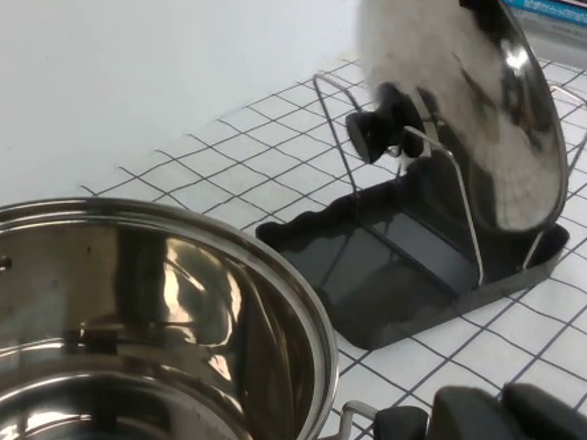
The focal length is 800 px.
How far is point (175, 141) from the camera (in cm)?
80.7
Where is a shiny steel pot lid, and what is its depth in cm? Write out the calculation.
Position in the image: (465, 62)
Opposite edges: (422, 121), (525, 40)
Size in pixels = √((525 − 422)² + (121 − 40)²) = 131 px
Physical size ≈ 8.9 cm
Distance from the camera = focal length × physical size / size in pixels = 800 × 8.9 / 131 = 54.4 cm
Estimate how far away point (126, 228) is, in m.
0.455
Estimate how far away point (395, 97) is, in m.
0.573
